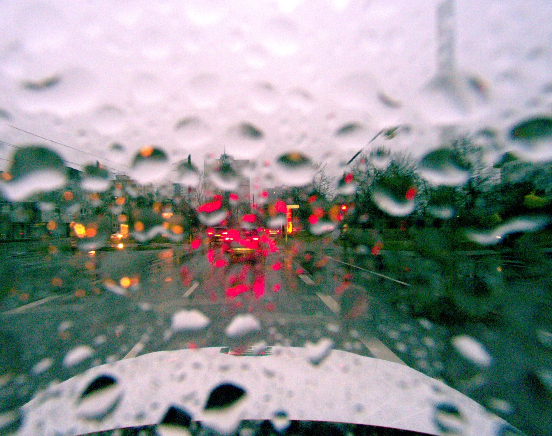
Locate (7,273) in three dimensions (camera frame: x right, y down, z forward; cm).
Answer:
(-1877, 385, 2026)

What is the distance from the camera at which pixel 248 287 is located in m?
12.8

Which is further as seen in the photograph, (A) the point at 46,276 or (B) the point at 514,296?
(A) the point at 46,276

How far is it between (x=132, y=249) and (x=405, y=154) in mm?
30724

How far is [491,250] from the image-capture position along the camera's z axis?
19591mm

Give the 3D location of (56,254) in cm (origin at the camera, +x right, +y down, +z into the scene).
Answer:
(-1644, 266, 2218)

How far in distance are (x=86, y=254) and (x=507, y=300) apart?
2205cm

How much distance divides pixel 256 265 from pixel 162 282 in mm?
4941

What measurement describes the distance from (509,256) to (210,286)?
16039 mm

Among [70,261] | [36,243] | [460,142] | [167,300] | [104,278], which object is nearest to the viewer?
[167,300]

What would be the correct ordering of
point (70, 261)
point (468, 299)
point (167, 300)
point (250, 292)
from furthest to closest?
point (70, 261)
point (250, 292)
point (468, 299)
point (167, 300)

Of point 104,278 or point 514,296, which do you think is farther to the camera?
point 104,278

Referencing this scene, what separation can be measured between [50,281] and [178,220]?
416 inches

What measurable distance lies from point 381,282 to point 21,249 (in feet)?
79.4

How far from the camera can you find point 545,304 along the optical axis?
257 inches

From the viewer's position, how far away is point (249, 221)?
13.1 meters

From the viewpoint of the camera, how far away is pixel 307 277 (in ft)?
31.9

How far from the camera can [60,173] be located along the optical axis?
68.2m

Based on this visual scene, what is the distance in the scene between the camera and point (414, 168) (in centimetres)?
3587

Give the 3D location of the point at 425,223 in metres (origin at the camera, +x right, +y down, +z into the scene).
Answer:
(30.99, 1.26, 71.45)

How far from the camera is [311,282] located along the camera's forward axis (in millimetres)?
9003

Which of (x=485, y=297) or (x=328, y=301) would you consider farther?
(x=485, y=297)

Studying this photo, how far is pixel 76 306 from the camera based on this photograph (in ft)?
19.3
